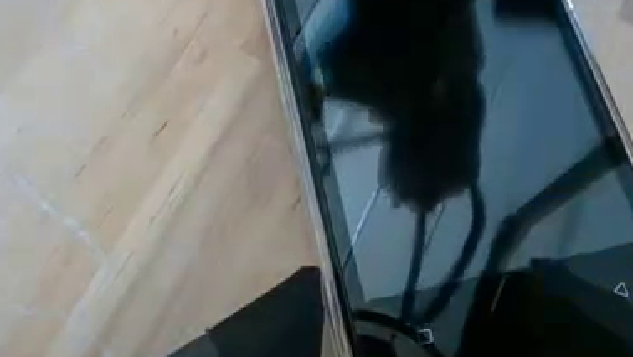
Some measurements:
tool tip to the phone, distance please
Roughly is fine. -> 1 in.
